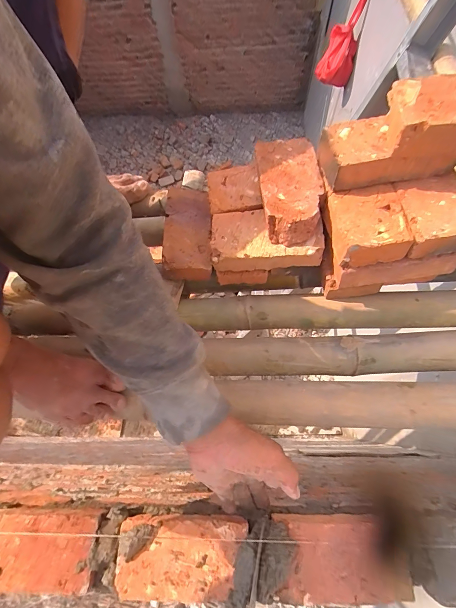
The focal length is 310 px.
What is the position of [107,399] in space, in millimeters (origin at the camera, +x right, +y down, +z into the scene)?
(-170, 135, 437)

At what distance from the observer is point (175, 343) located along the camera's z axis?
0.301 m

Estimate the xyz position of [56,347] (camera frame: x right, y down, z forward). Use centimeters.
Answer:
(-26.5, 6.7, 47.5)

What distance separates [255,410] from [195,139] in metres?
2.697

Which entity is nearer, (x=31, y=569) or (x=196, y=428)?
(x=196, y=428)

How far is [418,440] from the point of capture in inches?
49.02

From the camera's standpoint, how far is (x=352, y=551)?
363mm

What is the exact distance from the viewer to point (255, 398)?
44.2 cm

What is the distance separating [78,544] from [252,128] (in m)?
2.821

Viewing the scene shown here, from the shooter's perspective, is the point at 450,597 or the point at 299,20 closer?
the point at 450,597

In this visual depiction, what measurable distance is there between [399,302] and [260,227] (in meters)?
0.234

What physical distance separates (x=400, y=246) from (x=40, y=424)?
2.468m

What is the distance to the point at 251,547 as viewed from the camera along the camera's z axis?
35.3 centimetres

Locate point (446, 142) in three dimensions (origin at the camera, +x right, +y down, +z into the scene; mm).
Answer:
(230, -170, 325)

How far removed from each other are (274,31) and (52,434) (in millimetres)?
2895

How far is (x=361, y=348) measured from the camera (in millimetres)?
453

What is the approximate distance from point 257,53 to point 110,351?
237.9cm

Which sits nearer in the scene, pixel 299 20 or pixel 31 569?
pixel 31 569

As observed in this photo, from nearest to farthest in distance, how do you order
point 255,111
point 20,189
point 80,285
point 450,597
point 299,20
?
1. point 20,189
2. point 80,285
3. point 450,597
4. point 299,20
5. point 255,111

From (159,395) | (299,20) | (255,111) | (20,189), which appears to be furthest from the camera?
(255,111)

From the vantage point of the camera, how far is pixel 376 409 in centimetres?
40.8

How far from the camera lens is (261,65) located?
6.795 ft

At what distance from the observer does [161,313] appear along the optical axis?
0.963 feet
